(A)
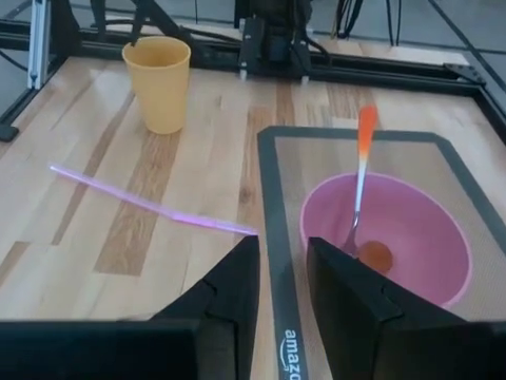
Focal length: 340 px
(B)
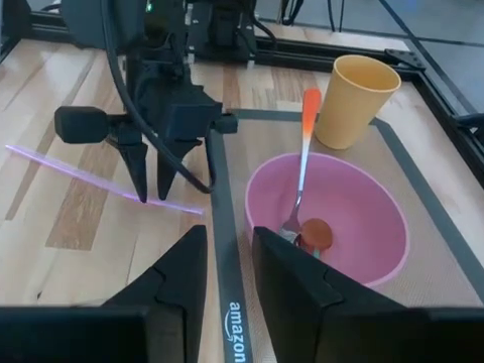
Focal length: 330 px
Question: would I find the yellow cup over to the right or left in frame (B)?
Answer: right

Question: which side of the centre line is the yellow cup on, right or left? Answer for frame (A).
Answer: left

